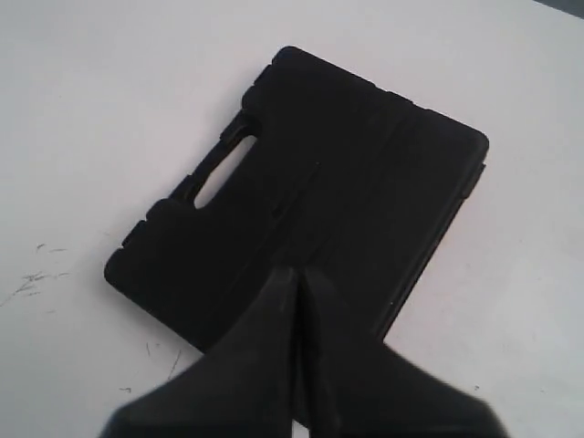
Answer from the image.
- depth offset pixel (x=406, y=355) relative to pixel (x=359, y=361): 300 mm.
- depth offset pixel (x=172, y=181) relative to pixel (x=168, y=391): 381 mm.
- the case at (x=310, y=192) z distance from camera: 366 mm.
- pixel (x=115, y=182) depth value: 447 mm.
